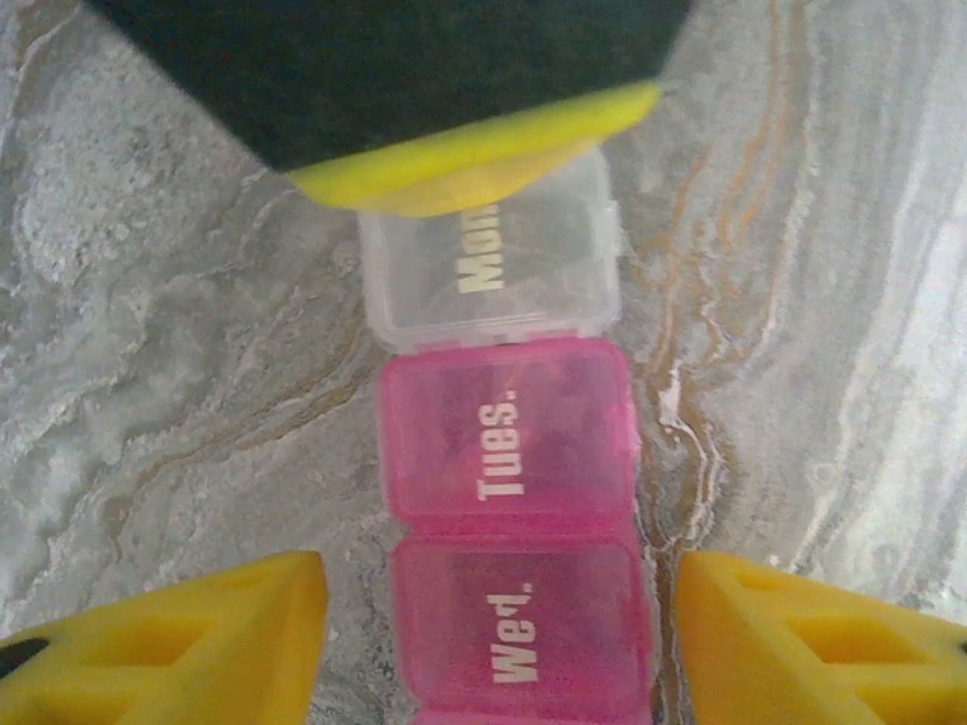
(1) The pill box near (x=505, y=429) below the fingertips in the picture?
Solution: No.
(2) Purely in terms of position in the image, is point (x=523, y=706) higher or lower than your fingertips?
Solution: In the image, point (x=523, y=706) appears lower than the fingertips.
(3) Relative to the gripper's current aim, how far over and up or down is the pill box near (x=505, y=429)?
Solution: Jog 0.0 inches right and 0.9 inches up.
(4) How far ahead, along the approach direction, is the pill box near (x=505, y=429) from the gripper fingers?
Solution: 0.3 inches along the approach axis.
